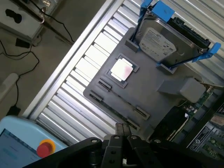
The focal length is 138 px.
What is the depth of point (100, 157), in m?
0.099
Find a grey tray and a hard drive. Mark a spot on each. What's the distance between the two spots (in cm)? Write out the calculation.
Grey tray: pixel (150, 92), depth ≈ 33.5 cm
Hard drive: pixel (159, 42), depth ≈ 23.6 cm
Difference in the image plane ≈ 9.3 cm
Depth difference = 33.5 - 23.6 = 9.9 cm
Distance = √(difference in the image plane² + depth difference²) = √(9.3² + 9.9²) = 13.6 cm
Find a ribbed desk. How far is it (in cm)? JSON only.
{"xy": [87, 66], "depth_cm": 34.7}
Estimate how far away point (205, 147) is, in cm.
30.5
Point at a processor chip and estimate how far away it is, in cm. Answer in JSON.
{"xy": [121, 69], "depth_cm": 32.3}
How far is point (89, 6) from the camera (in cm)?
116.1
